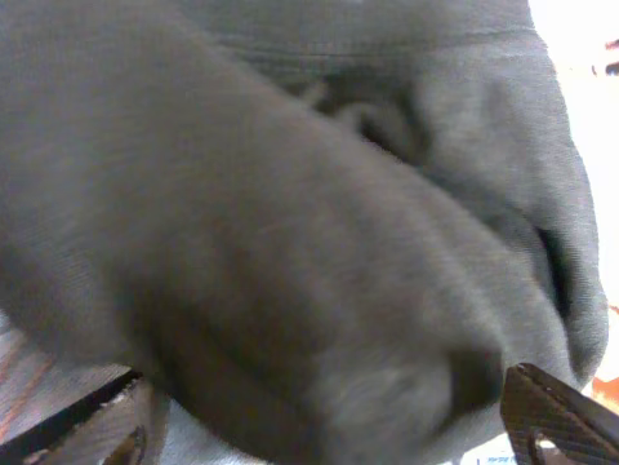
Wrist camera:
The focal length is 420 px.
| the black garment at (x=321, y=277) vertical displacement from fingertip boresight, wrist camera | 2.6 cm up. |
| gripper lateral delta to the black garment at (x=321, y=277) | 0.3 cm left. |
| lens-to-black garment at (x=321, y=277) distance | 8.8 cm. |
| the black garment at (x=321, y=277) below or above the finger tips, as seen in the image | Above. |
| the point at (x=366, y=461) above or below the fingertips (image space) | Below. |
